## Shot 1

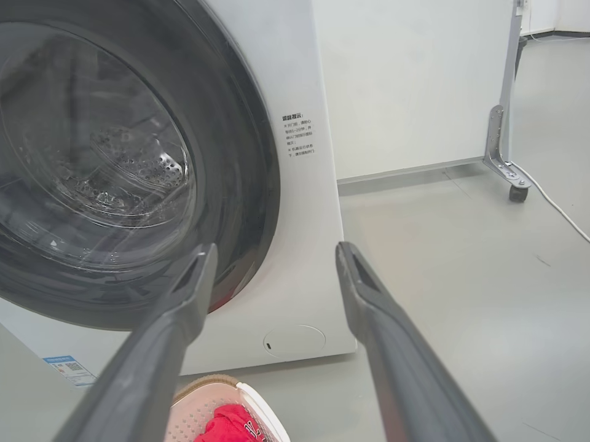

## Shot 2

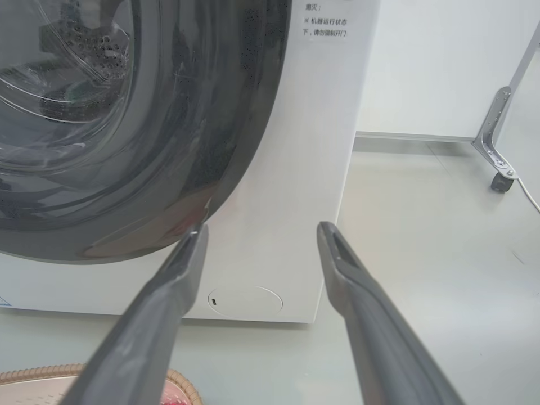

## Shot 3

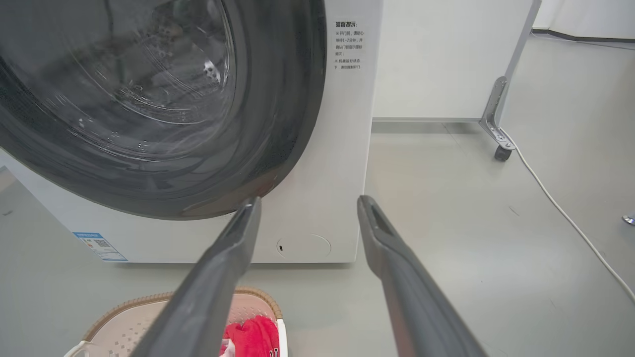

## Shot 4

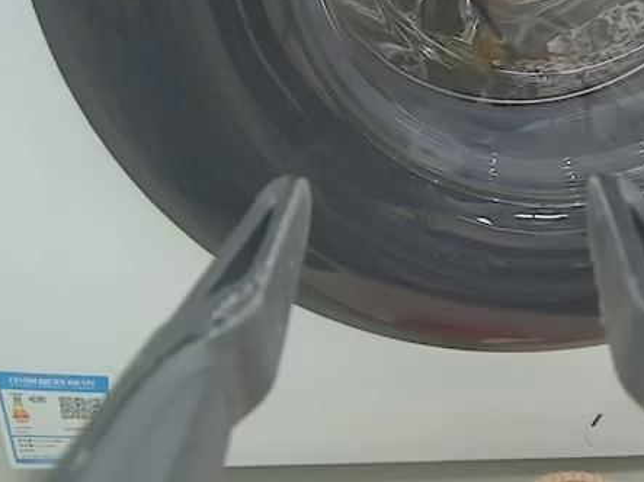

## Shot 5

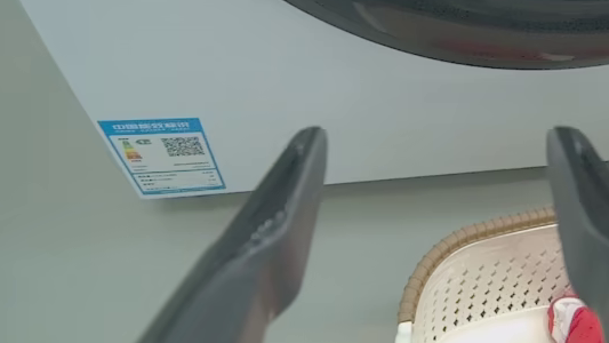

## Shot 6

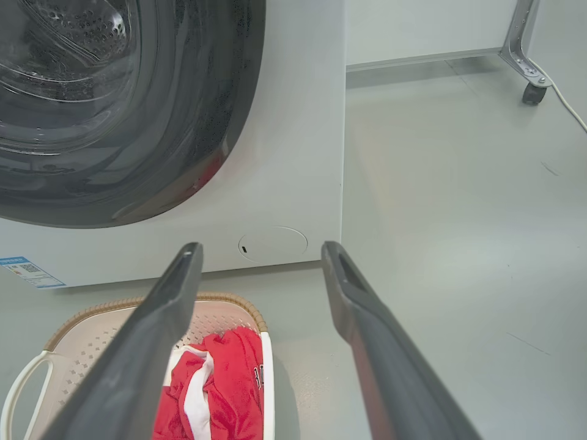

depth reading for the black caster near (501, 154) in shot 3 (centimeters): 86
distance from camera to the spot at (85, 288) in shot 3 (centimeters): 57
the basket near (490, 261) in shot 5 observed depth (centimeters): 41
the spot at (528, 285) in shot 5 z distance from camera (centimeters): 43
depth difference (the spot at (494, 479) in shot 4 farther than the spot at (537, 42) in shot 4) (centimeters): 27
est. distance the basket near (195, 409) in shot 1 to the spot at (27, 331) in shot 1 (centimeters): 34
